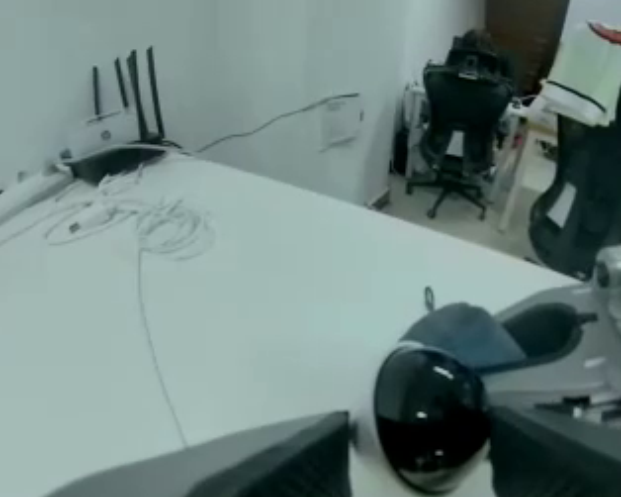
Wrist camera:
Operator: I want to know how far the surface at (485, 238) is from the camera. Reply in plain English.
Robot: It's 1535 mm away.
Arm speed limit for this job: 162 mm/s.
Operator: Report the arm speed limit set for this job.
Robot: 162 mm/s
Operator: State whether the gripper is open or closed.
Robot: Closed around an object.
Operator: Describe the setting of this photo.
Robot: It looks like an office-style room with a large white table in front and desk chairs in the background.
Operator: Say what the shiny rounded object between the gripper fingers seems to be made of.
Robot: It seems to be made of smooth, glossy plastic or glass.
